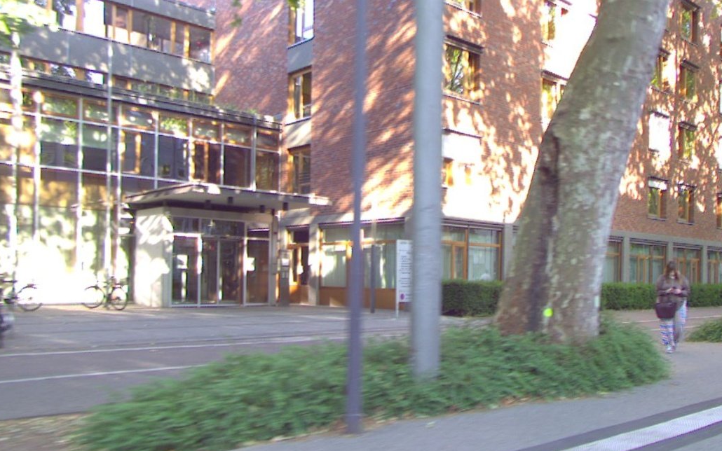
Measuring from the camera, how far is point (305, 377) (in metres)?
5.84

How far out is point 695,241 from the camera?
36.6m

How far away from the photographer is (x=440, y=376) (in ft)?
21.2

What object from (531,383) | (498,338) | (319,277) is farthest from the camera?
(319,277)

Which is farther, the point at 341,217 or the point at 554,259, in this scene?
the point at 341,217

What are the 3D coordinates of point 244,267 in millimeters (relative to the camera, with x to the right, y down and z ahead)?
(-4142, 1443, 24619)

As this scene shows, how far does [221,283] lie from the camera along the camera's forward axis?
26.7 metres

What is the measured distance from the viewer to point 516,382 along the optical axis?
21.9 ft

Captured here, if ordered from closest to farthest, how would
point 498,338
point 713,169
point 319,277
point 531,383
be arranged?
point 531,383
point 498,338
point 319,277
point 713,169

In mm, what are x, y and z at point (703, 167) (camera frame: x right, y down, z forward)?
(17967, -2881, 37384)

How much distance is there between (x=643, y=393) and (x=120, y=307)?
17032 mm

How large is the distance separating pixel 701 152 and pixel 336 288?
22592 millimetres

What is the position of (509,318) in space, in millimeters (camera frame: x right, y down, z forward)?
(1769, 1073, 8308)

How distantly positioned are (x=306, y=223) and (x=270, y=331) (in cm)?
1266

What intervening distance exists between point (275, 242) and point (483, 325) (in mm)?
20576

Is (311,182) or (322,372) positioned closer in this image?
(322,372)

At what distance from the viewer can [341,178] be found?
25854 mm

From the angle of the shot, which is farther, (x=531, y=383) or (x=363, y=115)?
(x=531, y=383)

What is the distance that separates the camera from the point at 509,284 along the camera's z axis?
842 centimetres

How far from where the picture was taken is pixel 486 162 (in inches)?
991

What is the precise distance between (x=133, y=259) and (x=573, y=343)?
20.1 m

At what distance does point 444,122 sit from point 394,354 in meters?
2.20

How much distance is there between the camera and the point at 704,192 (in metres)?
37.3
